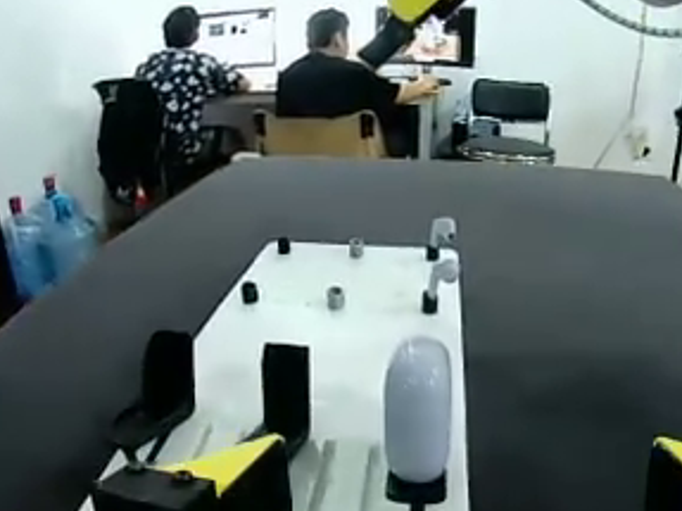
**Question:** How much distance separates the camera from the spot at (390, 117), in feet? Just the number.
**Answer:** 6.3

**Question:** which is nearer, the spot at (455, 314) or the spot at (514, 15)
**Answer:** spot at (455, 314)

**Question:** From where the camera is, is the spot at (519, 112) the more distant one compared to the spot at (611, 362)?
**Answer:** Yes.

**Question:** Between the spot at (67, 39) and the spot at (514, 15), how far is it, in feet? Just the number.
**Answer:** 7.8

